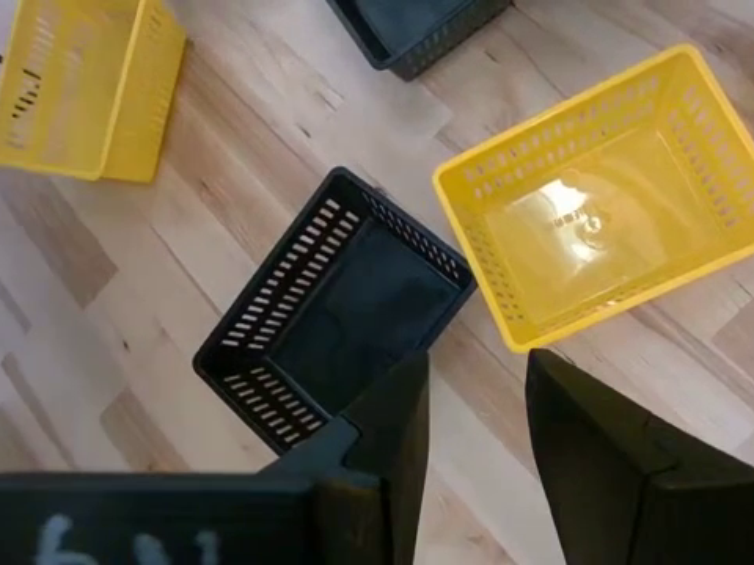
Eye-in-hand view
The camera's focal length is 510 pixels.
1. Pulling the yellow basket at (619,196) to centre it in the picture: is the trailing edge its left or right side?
right
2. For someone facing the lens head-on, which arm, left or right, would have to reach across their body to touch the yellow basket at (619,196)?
right
